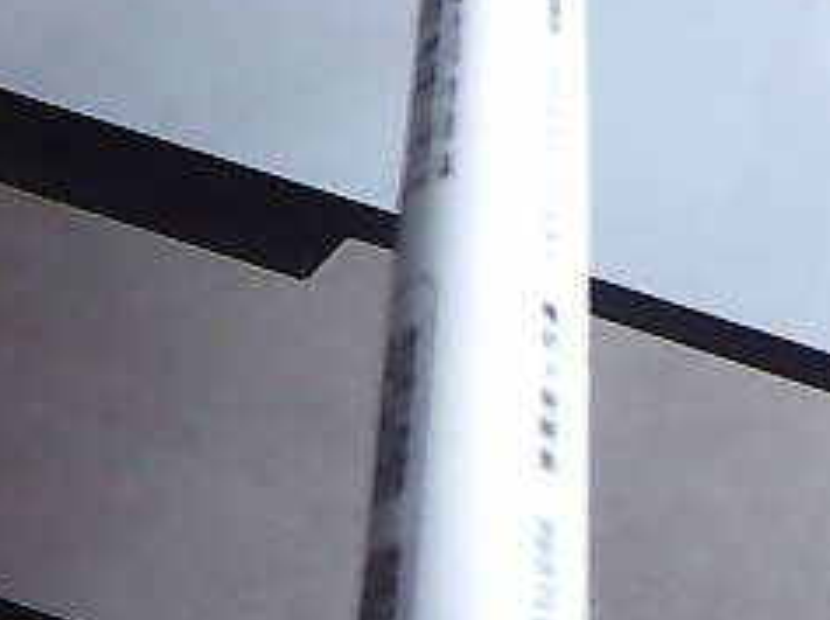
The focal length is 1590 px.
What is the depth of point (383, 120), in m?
0.512
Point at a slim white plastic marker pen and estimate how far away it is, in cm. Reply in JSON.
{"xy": [474, 586], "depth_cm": 9.7}
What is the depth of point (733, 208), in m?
0.491
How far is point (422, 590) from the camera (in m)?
0.097
